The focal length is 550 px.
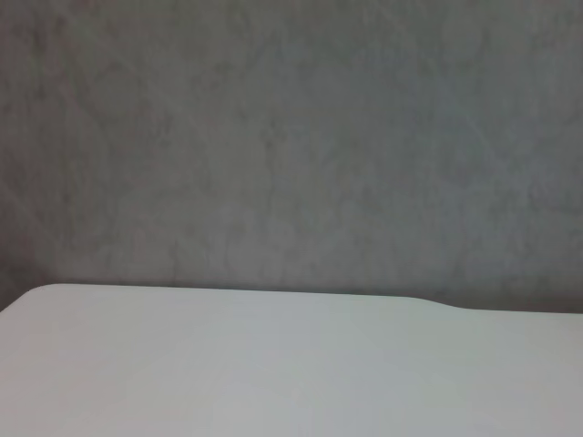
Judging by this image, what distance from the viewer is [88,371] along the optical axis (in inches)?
15.76

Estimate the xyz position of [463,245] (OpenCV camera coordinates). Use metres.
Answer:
(0.176, 0.024, 0.553)

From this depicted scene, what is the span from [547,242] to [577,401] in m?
0.206

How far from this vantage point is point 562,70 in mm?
509

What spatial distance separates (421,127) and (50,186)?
358 millimetres

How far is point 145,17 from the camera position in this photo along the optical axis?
50.0cm

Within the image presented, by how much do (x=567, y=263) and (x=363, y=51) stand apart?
292mm

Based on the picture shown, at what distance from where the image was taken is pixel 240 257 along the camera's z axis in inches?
21.95

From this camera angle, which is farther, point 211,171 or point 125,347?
point 211,171

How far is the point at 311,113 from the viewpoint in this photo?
520mm

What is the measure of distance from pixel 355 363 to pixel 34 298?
1.010ft

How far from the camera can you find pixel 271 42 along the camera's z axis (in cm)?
50.4

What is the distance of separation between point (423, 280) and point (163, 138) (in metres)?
0.293

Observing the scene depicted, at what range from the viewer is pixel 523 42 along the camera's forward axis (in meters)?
0.503

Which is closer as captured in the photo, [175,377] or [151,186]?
[175,377]

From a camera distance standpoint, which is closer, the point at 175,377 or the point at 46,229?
the point at 175,377

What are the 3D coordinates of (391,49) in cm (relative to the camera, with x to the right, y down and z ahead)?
(9.6, -15.5, 50.5)

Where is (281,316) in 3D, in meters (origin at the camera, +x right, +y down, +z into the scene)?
(-0.004, 0.086, 0.498)

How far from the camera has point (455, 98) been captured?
0.516m

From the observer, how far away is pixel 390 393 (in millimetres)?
385

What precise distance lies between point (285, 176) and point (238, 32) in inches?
5.43
